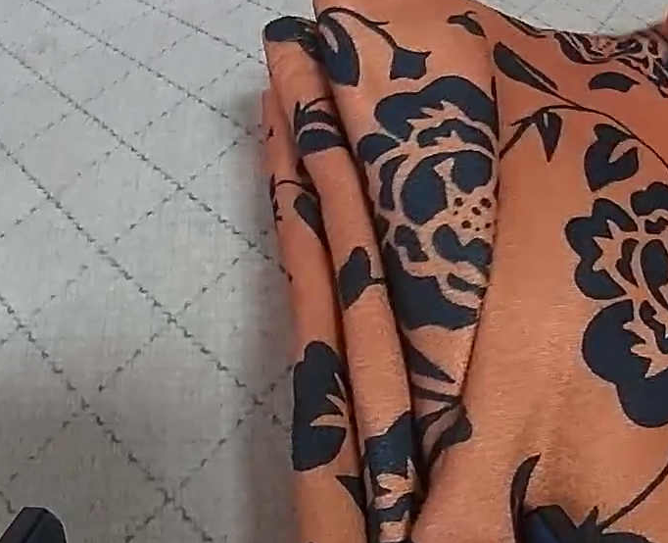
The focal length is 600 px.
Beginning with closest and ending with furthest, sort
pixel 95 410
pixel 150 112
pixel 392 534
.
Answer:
pixel 392 534, pixel 95 410, pixel 150 112

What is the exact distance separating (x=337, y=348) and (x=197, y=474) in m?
0.044

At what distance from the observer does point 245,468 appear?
13.2cm

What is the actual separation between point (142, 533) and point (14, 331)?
0.068 m

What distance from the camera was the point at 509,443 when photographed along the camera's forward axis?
0.351 feet

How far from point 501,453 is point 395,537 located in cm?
2.5

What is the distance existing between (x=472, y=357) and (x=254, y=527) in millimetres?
60

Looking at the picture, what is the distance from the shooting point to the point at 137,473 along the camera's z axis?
12.9cm

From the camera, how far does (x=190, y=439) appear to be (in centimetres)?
13.5

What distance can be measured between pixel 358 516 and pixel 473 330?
4.3cm

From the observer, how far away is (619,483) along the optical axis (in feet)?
0.344

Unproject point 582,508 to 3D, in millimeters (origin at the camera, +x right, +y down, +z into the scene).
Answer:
(49, 44, 102)

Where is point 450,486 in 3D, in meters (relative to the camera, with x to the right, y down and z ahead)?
(0.021, 0.038, 0.101)

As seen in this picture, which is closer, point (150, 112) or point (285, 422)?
point (285, 422)

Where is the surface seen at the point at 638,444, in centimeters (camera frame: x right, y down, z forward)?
(6.4, 3.4, 11.0)

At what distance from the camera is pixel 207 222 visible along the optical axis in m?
0.177

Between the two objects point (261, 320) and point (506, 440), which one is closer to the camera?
point (506, 440)

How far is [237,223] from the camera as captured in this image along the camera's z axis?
17.7 centimetres

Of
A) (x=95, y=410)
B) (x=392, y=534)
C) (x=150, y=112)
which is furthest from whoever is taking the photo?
(x=150, y=112)

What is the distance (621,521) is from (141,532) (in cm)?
10.3

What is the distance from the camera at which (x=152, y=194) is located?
183 millimetres

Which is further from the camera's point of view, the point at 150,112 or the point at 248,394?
the point at 150,112

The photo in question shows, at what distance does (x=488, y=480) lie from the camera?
0.102 metres
